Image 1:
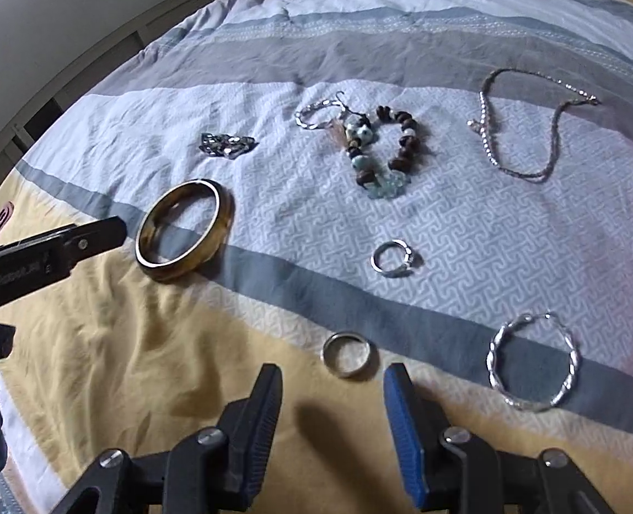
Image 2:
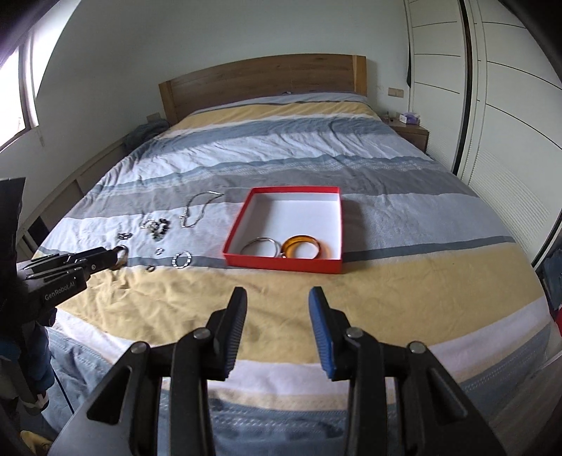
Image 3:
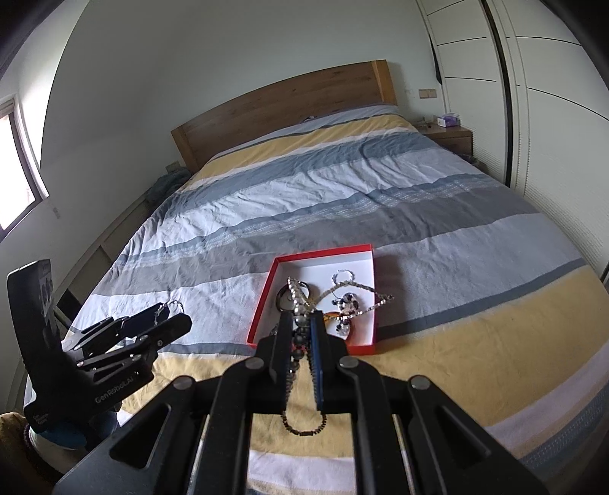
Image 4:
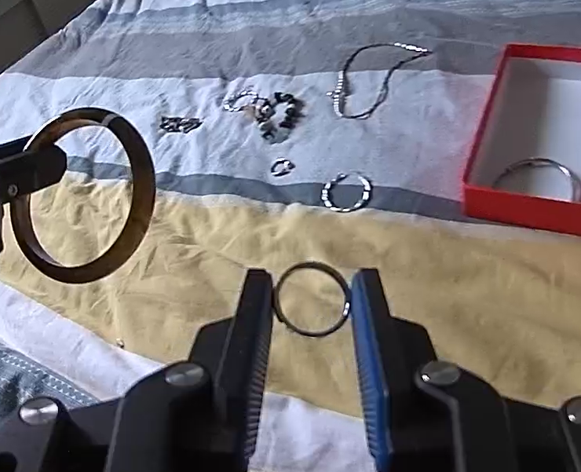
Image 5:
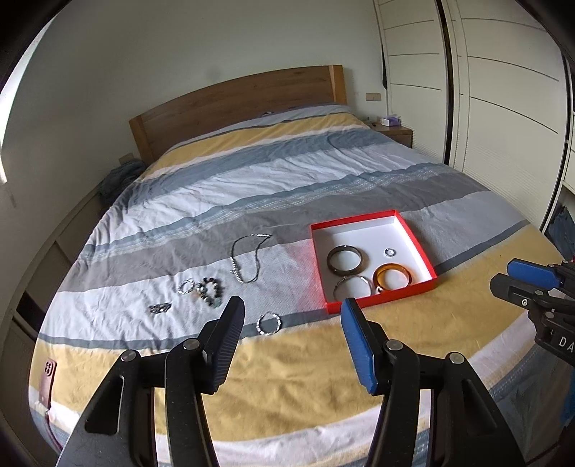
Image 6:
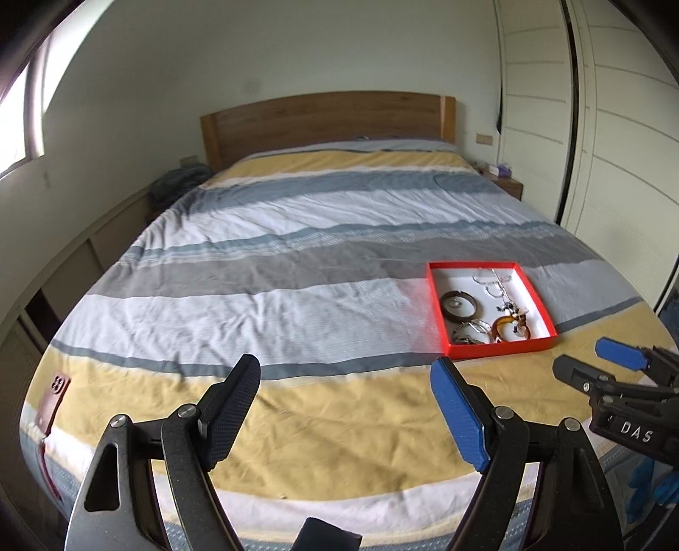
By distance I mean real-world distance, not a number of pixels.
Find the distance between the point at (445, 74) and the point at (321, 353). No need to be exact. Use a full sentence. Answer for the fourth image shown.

In the real scene, the point at (445, 74) and the point at (321, 353) are separated by 333 millimeters, point to point.

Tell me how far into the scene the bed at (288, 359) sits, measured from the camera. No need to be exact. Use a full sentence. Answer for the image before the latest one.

The depth of the bed at (288, 359) is 298 millimeters.

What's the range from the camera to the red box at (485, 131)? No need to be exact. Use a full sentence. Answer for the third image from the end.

Looking through the camera, the red box at (485, 131) is about 382 millimeters away.

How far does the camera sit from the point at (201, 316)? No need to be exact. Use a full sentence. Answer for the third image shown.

The range from the camera to the point at (201, 316) is 475 millimeters.

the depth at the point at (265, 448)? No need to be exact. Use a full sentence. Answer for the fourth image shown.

The point at (265, 448) has a depth from the camera of 276 millimeters.

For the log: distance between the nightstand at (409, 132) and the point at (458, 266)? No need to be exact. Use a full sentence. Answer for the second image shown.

distance from the nightstand at (409, 132) to the point at (458, 266) is roughly 1596 millimeters

